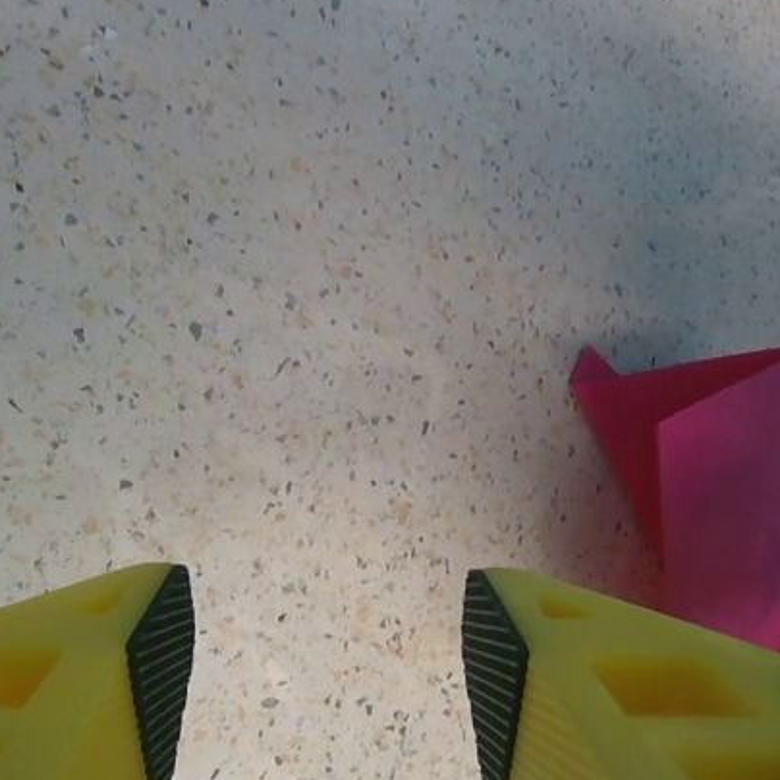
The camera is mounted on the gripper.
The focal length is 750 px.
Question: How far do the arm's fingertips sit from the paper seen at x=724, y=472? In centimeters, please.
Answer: 18

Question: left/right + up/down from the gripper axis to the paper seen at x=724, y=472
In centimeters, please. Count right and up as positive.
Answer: 12, -7

